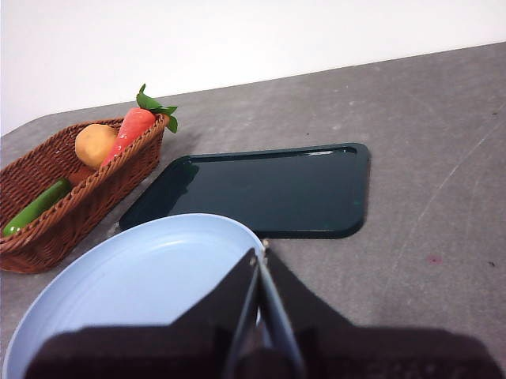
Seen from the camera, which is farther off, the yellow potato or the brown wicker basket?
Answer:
The more distant is the yellow potato.
